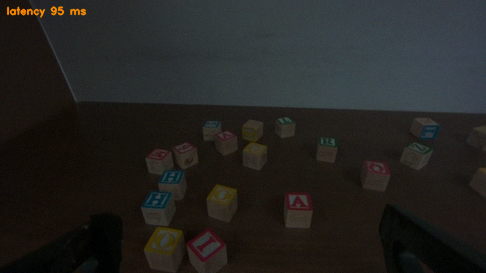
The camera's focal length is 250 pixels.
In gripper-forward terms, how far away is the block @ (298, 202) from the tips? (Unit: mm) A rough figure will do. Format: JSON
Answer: {"answer_mm": 160}
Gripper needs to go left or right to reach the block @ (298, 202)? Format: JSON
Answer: {"answer": "right"}
